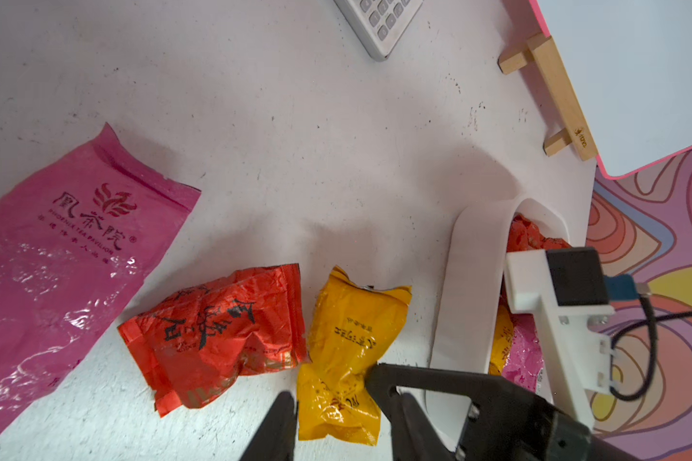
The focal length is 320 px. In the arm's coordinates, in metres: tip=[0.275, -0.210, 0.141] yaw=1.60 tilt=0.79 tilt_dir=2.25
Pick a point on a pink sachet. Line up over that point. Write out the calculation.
Pink sachet: at (31, 282)
Where the gripper would land: (231, 331)
Gap right in the picture ≈ -0.075 m
Gap up in the picture ≈ 0.031 m
Picture right, in the arm's axes = (cos(yaw), sin(yaw)) = (cos(1.60), sin(1.60)) = (-0.029, 1.000)
Picture up, in the arm's axes = (-sin(yaw), cos(yaw)) = (-1.000, -0.029)
Move = gap right · picture right + gap up · picture up = -0.075 · (-0.029, 1.000) + 0.031 · (-1.000, -0.029) = (-0.029, -0.076) m
Target = tip + move = (0.275, -0.210) + (-0.029, -0.076) = (0.246, -0.286) m
Distance to move = √((-0.029)² + (-0.076)²) = 0.081 m
Lined up to begin with (within 0.02 m)? 0.081 ≥ 0.02, so no
